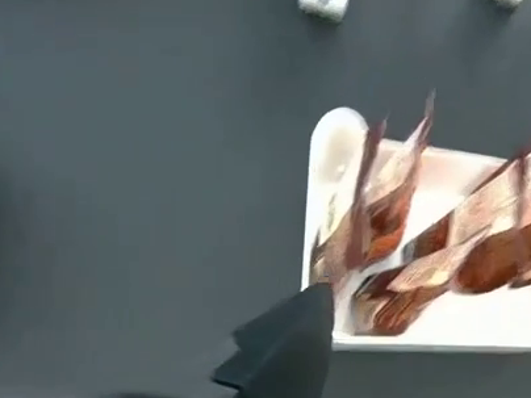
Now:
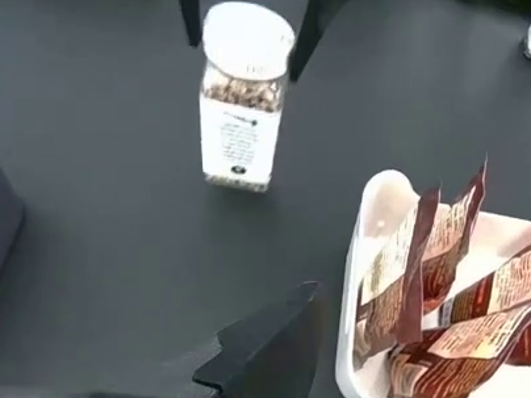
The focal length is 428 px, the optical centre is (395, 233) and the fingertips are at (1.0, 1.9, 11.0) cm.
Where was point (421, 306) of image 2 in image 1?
[366, 235]
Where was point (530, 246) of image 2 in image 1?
[487, 180]
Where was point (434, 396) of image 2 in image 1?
[390, 324]
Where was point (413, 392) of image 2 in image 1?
[372, 324]
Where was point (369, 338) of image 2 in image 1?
[326, 274]
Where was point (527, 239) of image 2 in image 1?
[485, 174]
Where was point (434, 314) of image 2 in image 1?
[397, 254]
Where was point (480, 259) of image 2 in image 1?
[439, 197]
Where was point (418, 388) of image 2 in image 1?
[377, 320]
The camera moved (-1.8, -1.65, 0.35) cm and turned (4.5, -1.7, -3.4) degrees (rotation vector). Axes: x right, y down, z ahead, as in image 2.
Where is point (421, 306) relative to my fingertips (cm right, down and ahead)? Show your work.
Same point in image 1: (366, 235)
Lens distortion: small
Corrected for the turn = (366, 235) rotated by (-4.5, 1.7, 3.4) degrees = (378, 267)
Parallax in x = 378 − 421 = -43 px
Pixels from centre = 378 − 395 = -17 px
Depth = (focal length × move right − pixels from centre × move ahead) ÷ parallax = (428 × (-1.8) − (-17) × 0.35) ÷ (-43) = (-770.4 − (-5.95)) ÷ (-43) = -764.45 ÷ (-43) = 17.8 cm
Right of the camera = (x − centre x) × depth ÷ focal length = (421 − 395) × 17.8 ÷ 428 = 1.1 cm
Down from the camera = (y − centre y) × depth ÷ focal length = (306 − 233) × 17.8 ÷ 428 = 3.0 cm
From the fingertips = (right, down, depth) − fingertips = (1.1, 3.0, 17.8) − (1.0, 1.9, 11.0) = (0.1, 1.1, 6.8) cm
Between the fingers? no
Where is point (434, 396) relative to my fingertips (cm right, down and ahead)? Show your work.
Same point in image 1: (390, 324)
Lens distortion: small
Corrected for the turn = (390, 324) rotated by (-4.5, 1.7, 3.4) degrees = (396, 360)
Parallax in x = 396 − 434 = -38 px
Pixels from centre = 396 − 395 = 1 px
Depth = (focal length × move right − pixels from centre × move ahead) ÷ parallax = (428 × (-1.8) − 1 × 0.35) ÷ (-38) = (-770.4 − 0.35) ÷ (-38) = -770.75 ÷ (-38) = 20.3 cm
Right of the camera = (x − centre x) × depth ÷ focal length = (434 − 395) × 20.3 ÷ 428 = 1.8 cm
Down from the camera = (y − centre y) × depth ÷ focal length = (396 − 233) × 20.3 ÷ 428 = 7.7 cm
From the fingertips = (right, down, depth) − fingertips = (1.8, 7.7, 20.3) − (1.0, 1.9, 11.0) = (0.8, 5.8, 9.3) cm
Between the fingers? no
